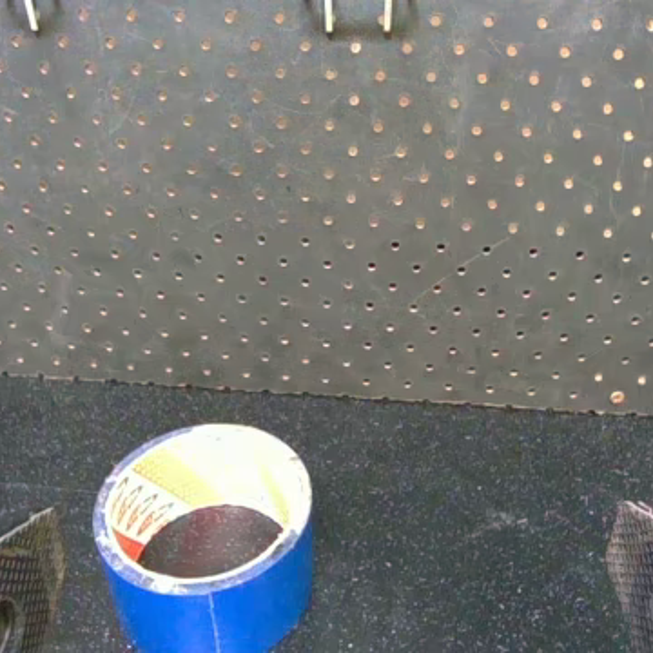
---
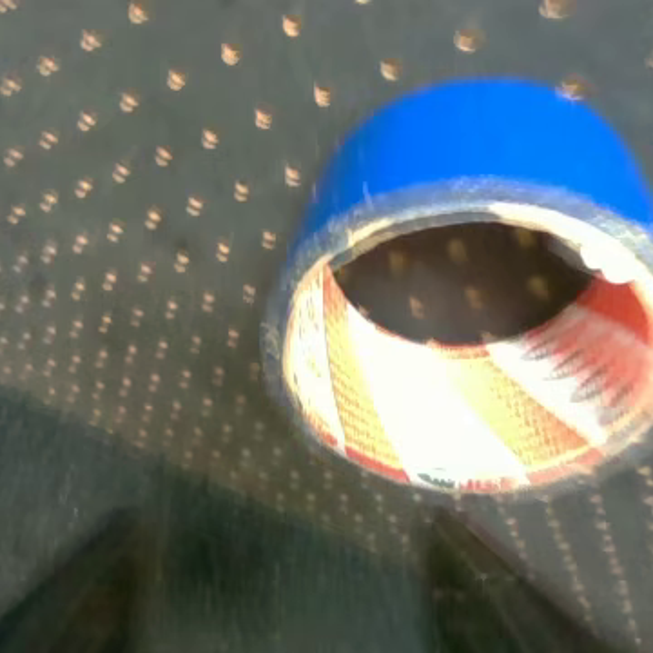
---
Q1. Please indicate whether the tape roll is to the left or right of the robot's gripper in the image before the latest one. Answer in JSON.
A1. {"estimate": "left"}

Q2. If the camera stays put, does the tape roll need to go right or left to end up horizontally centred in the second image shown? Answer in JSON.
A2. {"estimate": "left"}

